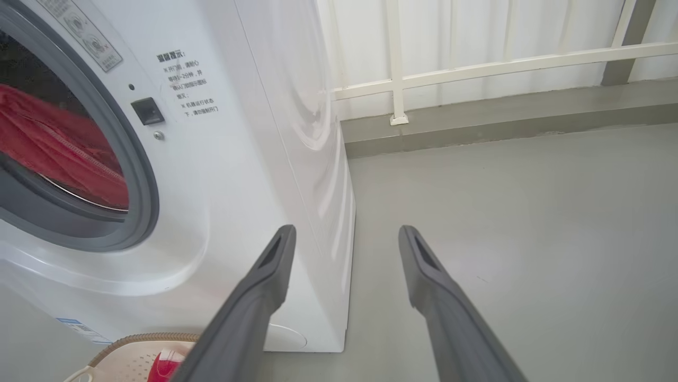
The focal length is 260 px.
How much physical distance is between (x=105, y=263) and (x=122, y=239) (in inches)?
3.36

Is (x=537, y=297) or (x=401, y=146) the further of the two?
(x=401, y=146)

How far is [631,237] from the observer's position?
528 mm

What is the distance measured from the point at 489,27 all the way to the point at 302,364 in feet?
3.945

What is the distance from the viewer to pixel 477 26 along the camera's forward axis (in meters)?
0.905

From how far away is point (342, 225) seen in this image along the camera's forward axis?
0.539 metres

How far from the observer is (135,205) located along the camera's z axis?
28.7 cm

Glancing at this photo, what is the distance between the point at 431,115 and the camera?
1.076 meters

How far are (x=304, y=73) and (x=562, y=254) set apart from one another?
61.9 cm

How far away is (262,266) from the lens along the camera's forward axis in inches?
3.29

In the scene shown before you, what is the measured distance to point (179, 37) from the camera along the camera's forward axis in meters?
0.166

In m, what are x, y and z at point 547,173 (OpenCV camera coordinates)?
(0.618, -0.120, 0.753)

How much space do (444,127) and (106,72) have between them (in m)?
0.990

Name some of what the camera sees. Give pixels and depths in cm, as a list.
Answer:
- low kerb (503, 114): 96.1 cm
- white railing (477, 69): 94.5 cm

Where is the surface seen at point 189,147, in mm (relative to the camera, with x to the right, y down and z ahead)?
(-125, -56, 217)

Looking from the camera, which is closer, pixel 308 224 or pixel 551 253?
pixel 308 224

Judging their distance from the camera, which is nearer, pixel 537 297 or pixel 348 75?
pixel 537 297

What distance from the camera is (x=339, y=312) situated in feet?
1.442
